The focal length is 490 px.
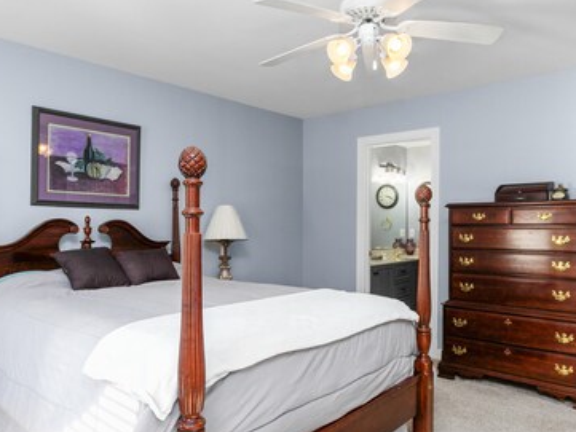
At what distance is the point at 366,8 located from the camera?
2234mm

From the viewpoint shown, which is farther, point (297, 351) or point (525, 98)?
point (525, 98)

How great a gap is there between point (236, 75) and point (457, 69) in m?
1.69

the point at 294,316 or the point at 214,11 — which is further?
the point at 214,11

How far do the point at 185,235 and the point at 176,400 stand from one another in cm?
48

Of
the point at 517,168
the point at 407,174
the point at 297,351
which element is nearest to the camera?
the point at 297,351

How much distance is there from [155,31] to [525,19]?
7.22 feet

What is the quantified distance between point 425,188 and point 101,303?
1.72 metres

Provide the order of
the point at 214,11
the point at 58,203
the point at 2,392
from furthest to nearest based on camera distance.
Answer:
the point at 58,203, the point at 214,11, the point at 2,392

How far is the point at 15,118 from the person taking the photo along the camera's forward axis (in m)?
3.25

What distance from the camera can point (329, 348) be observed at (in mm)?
1954

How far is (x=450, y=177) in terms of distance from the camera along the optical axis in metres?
4.42

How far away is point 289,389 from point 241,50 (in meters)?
2.42

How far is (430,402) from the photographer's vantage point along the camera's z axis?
100 inches

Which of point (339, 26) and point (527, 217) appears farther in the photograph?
point (527, 217)

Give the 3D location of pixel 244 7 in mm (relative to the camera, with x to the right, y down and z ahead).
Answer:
(-236, -1133, 2749)

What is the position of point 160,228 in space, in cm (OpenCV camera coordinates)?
(-105, 11, 403)

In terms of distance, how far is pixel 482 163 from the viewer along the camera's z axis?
13.9 ft

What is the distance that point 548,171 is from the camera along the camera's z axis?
390cm

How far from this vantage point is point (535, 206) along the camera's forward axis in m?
3.47

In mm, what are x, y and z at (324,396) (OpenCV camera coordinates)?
(144, 713, 1895)

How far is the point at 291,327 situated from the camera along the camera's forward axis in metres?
1.86

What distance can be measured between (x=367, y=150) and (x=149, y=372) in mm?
3928
